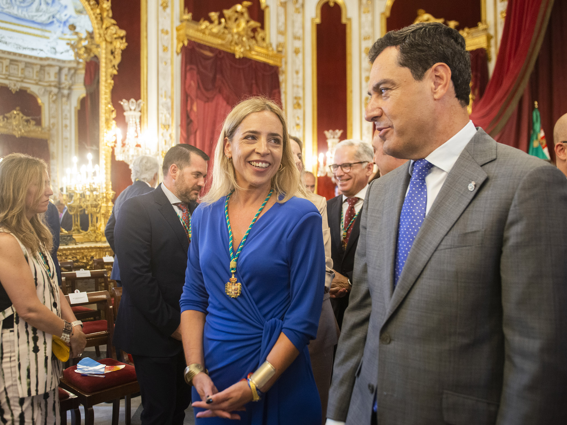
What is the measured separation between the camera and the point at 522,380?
86 centimetres

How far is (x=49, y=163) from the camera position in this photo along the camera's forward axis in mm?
5998

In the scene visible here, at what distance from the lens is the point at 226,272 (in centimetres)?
148

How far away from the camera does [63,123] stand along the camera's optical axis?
616cm

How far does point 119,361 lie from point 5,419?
4.23ft

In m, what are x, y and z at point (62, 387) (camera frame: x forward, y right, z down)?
(2.60, -1.33, 1.05)

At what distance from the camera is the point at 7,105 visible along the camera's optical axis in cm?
577

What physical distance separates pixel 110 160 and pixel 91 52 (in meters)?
1.63

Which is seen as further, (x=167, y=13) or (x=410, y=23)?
(x=410, y=23)

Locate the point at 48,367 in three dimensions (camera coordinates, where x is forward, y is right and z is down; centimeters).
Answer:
(196, -106, 70)

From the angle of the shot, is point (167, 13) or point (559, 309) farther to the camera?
point (167, 13)

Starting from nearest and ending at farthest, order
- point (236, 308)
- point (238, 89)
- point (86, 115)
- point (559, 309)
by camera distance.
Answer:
1. point (559, 309)
2. point (236, 308)
3. point (86, 115)
4. point (238, 89)

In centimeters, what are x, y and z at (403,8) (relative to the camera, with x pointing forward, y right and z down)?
(843, 240, -405)

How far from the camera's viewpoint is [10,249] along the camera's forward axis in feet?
6.17

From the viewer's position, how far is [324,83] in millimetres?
8729

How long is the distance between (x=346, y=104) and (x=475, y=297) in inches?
324

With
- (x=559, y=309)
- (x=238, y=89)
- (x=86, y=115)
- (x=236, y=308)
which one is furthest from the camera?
(x=238, y=89)

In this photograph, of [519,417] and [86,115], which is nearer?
[519,417]

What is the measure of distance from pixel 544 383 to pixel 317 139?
804 centimetres

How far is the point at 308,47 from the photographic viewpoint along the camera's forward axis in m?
8.75

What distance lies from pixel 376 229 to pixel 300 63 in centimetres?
811

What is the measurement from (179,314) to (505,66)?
609cm

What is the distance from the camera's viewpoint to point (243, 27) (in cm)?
781
